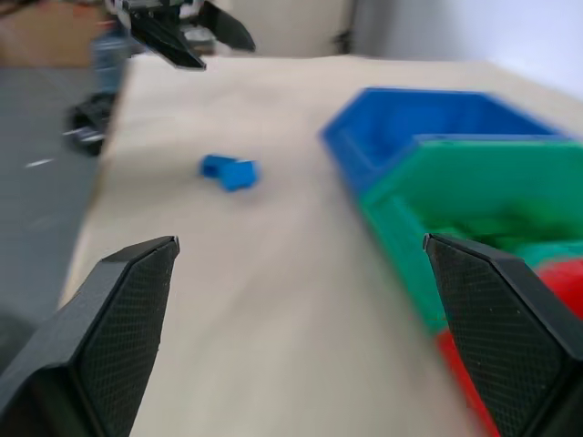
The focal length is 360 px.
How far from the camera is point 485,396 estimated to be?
0.074 metres

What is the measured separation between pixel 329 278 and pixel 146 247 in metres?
0.172

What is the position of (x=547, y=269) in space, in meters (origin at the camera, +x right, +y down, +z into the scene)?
(0.120, 0.024, 0.163)

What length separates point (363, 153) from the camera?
29.8 centimetres

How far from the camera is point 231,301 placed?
224 millimetres

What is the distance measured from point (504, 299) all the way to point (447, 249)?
25 millimetres

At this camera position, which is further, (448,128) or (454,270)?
(448,128)

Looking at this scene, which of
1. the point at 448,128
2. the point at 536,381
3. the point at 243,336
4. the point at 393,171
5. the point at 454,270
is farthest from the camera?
the point at 448,128

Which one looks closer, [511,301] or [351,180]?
[511,301]

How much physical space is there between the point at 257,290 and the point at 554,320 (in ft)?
0.606

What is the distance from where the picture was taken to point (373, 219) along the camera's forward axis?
0.258m

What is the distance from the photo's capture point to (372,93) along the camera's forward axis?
342 mm

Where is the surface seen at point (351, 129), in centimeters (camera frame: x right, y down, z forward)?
(6.4, -8.7, 35.7)

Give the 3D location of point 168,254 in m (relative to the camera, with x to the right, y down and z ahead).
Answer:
(-0.031, 0.010, 0.095)

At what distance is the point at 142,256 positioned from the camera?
0.264 feet

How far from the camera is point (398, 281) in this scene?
244 millimetres

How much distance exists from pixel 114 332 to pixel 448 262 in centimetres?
7.8

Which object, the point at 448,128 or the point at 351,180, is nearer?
the point at 351,180

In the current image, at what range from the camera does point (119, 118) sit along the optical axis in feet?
1.386

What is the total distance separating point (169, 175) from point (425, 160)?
0.223m

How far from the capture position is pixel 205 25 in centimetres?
33.0

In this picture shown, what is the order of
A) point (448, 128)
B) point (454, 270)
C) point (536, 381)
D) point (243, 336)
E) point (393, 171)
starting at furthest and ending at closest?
point (448, 128) → point (393, 171) → point (243, 336) → point (454, 270) → point (536, 381)

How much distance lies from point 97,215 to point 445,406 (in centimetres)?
26.6
